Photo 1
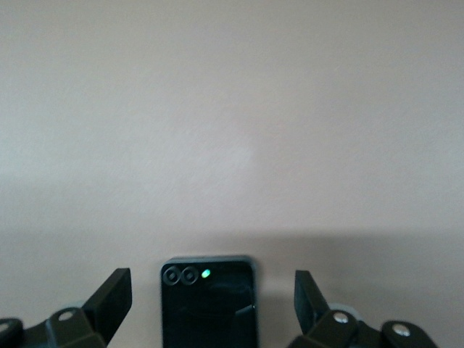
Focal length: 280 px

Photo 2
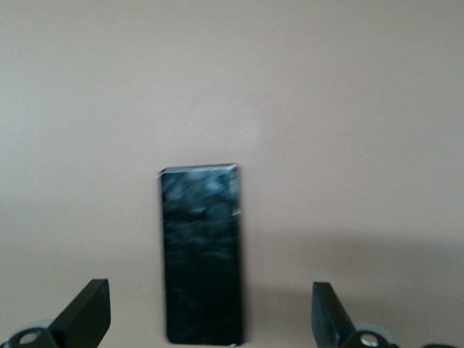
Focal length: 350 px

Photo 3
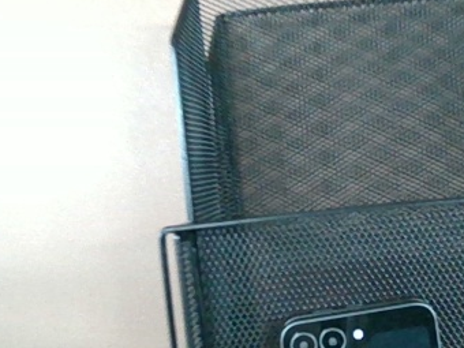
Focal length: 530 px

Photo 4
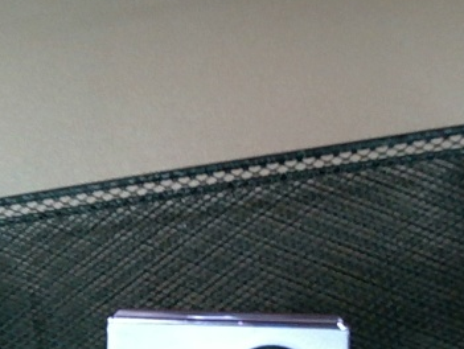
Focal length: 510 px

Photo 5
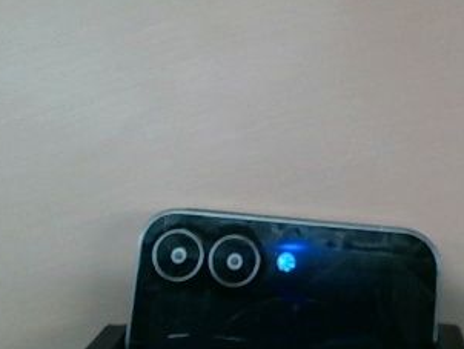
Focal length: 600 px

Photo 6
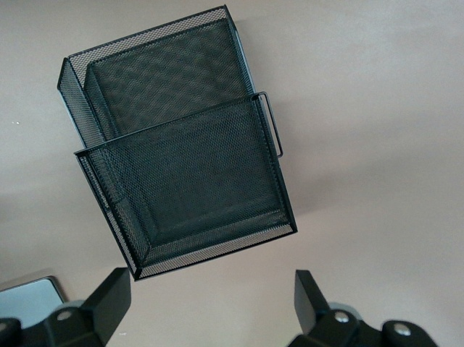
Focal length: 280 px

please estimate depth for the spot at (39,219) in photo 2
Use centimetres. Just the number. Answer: 34.9
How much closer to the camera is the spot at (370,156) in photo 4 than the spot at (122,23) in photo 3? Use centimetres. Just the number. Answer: 15.6
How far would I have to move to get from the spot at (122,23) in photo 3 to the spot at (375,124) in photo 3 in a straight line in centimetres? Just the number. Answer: 19.3
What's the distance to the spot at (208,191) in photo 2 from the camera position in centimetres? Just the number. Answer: 31.4
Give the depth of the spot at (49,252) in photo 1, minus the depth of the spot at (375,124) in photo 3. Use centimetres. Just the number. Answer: -12.7
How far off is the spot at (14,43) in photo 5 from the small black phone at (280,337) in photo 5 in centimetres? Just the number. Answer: 10.9
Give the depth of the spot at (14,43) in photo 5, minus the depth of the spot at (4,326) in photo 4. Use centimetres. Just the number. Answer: -7.1
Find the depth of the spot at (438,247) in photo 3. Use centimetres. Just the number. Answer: 23.3
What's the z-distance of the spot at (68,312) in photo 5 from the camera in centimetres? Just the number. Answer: 16.9
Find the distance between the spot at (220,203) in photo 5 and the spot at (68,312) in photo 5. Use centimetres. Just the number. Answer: 4.9
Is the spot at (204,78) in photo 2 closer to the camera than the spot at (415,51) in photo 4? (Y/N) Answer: N
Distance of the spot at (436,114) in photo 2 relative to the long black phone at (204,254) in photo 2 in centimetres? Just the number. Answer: 23.4
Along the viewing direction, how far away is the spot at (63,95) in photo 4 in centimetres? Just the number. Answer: 25.9
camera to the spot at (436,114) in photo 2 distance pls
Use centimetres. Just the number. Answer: 28.8
